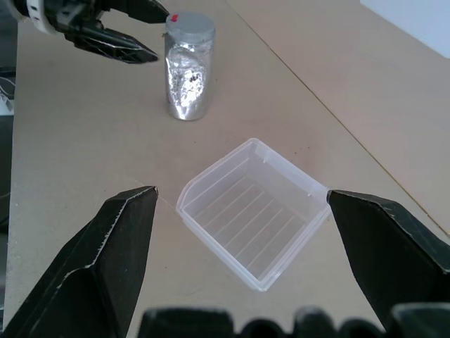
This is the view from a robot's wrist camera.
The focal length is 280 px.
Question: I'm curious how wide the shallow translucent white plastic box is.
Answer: 115 mm

